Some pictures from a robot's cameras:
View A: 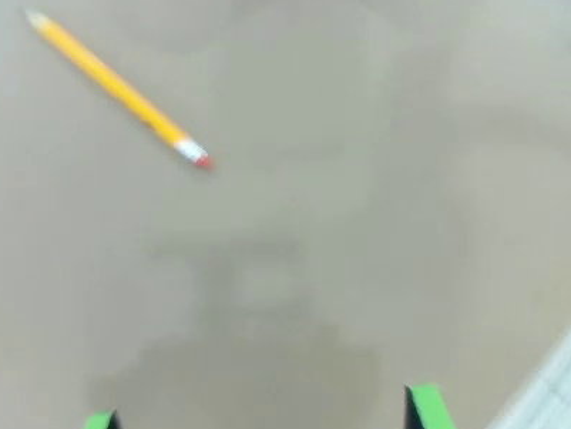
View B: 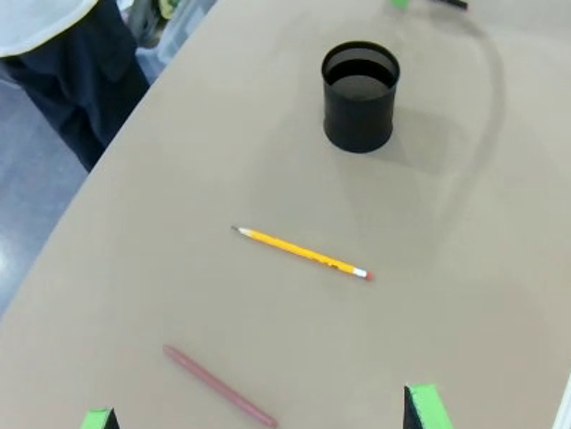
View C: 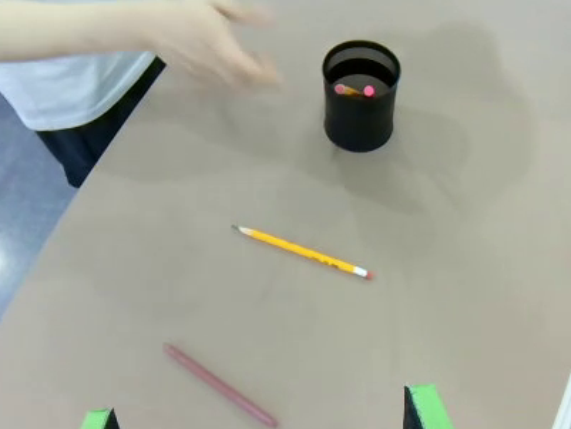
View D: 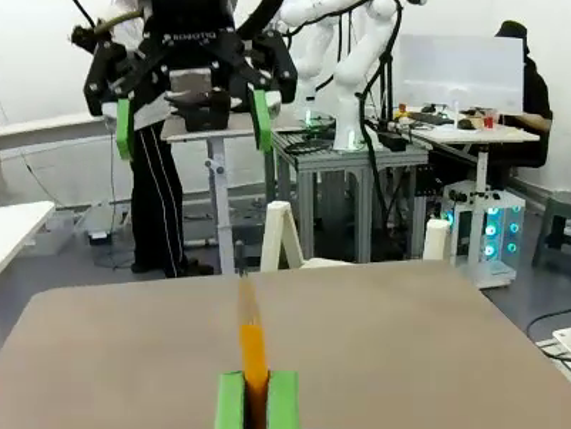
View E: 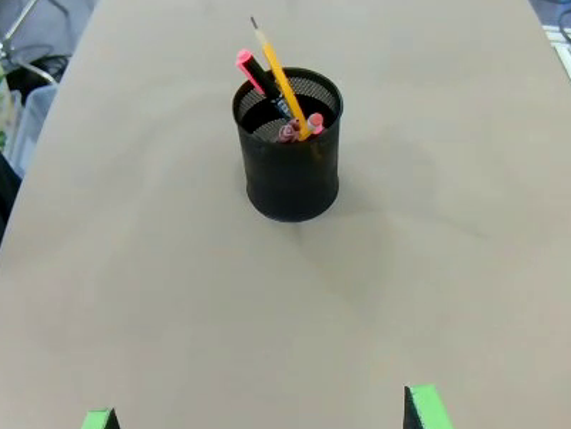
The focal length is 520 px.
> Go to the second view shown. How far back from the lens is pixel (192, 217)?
58.1cm.
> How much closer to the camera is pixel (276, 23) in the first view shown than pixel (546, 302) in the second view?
19.8cm.
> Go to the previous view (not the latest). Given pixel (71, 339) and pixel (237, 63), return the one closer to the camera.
Pixel (237, 63).
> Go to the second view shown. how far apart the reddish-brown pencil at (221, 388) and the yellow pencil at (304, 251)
16.6cm.
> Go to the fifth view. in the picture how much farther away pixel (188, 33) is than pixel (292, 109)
24.1cm.
